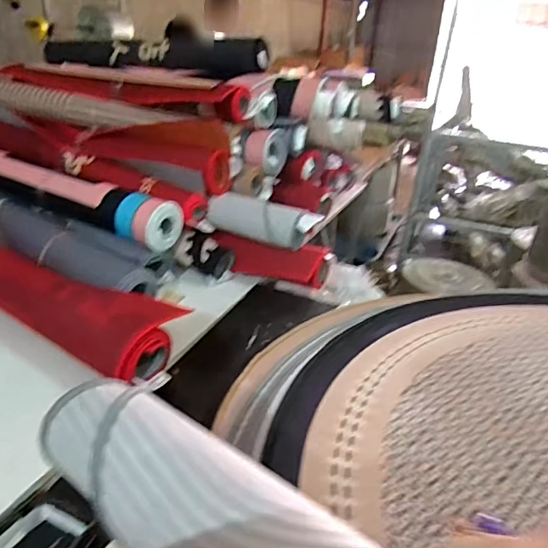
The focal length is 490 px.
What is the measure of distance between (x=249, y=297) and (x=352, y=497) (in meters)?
0.913

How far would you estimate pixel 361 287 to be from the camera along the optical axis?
4.734 ft

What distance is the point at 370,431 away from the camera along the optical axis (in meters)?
0.505

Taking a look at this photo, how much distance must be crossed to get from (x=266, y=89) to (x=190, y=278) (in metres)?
0.625

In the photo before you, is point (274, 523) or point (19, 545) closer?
point (274, 523)

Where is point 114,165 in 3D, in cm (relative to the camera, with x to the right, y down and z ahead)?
(-47.8, -32.4, 146.4)

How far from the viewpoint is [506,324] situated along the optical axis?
0.746 meters

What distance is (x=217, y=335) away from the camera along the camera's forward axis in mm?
1142

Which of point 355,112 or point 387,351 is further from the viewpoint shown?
point 355,112

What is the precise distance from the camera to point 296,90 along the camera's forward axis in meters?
1.592

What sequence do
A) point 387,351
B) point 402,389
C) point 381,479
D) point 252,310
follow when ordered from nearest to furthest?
point 381,479
point 402,389
point 387,351
point 252,310

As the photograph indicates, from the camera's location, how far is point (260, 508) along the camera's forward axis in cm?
30.1

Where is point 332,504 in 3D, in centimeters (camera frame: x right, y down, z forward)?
(5.1, 20.1, 41.8)

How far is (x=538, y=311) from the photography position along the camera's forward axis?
0.795 metres

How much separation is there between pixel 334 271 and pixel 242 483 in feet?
4.148

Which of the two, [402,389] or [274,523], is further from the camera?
[402,389]

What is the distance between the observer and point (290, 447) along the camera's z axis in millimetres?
473

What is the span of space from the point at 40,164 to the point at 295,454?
1.420 meters

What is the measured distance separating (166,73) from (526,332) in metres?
1.427

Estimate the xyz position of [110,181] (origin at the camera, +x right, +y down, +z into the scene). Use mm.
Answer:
(-492, -277, 1468)

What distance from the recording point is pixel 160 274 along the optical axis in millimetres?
1321

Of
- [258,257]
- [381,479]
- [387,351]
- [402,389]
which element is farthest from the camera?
[258,257]

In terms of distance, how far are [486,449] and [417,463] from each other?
84 millimetres
